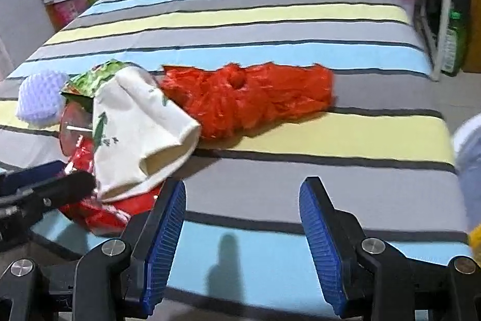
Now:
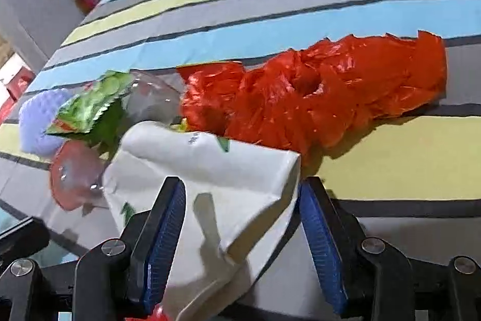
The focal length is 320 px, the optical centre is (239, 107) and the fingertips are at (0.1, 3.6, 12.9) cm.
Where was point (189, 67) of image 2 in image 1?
[166, 67]
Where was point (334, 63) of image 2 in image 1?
[256, 74]
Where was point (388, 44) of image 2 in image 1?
[295, 70]
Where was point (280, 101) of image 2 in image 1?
[220, 90]
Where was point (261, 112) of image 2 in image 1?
[207, 94]
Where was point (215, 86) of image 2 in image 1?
[183, 78]
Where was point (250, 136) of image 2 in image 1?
[199, 108]
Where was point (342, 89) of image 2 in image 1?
[259, 90]
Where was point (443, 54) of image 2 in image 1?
[330, 79]
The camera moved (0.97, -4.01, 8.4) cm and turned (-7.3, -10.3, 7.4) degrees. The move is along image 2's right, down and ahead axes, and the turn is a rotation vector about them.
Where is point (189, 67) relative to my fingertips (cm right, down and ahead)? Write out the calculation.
Same point in image 1: (166, 67)
Lens distortion: small
With the camera's turn undone = (166, 67) rotated by (7.3, 10.3, -7.4) degrees = (217, 32)
Parallax in y = 32 - 67 = -35 px
Pixels from centre = 32 - 107 = -75 px
Depth = (focal length × move down - pixels from centre × move ahead) / parallax = (320 × (-4.01) - (-75) × 8.4) / (-35) = (-1283.2 - (-630)) / (-35) = -653.2 / (-35) = 18.7 cm
Right of the camera = (x - centre x) × depth / focal length = (189 - 239) × 18.7 / 320 = -2.9 cm
Down from the camera = (y - centre y) × depth / focal length = (67 - 107) × 18.7 / 320 = -2.3 cm
Offset = (right, down, depth) - fingertips = (-2.9, -2.3, 18.7) - (0.1, 3.6, 12.9) = (-3.0, -5.9, 5.8) cm
Would closing now pinch that exact spot? no
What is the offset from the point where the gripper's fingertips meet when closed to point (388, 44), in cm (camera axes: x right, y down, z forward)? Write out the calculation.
Same point in image 1: (295, 70)
Lens distortion: too large to triangulate
Depth by eye ≈ 12.6 cm
Right of the camera ≈ 6.5 cm
Down from the camera ≈ -2.7 cm
Offset = (right, down, depth) - fingertips = (6.5, -2.7, 12.6) - (0.1, 3.6, 12.9) = (6.4, -6.3, -0.3) cm
Would closing now pinch that exact spot? no
